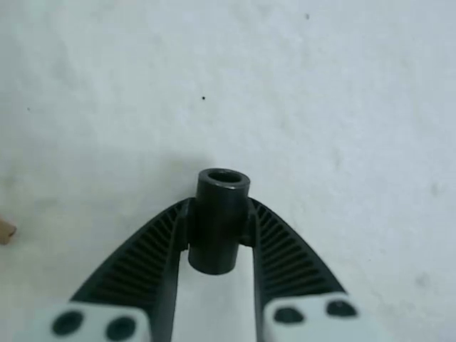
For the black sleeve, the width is 2.1 centimetres.
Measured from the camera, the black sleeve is 12.6 centimetres away.
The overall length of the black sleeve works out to 4.4 centimetres.
